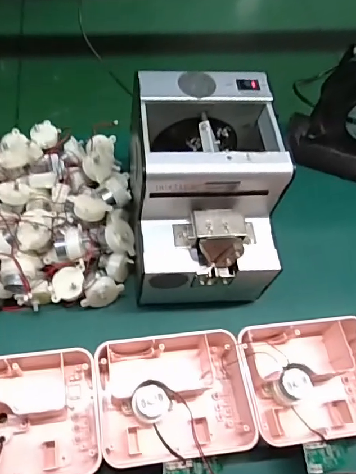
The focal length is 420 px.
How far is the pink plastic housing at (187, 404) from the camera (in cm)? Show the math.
Edges: (98, 413), (249, 394)
Real span ≈ 13.3 cm
Span in pixels = sqrt((249 - 98)^2 + (413 - 394)^2) = 152 px
Depth = focal length * real span / span in pixels = 420 * 13.3 / 152 = 36.8 cm
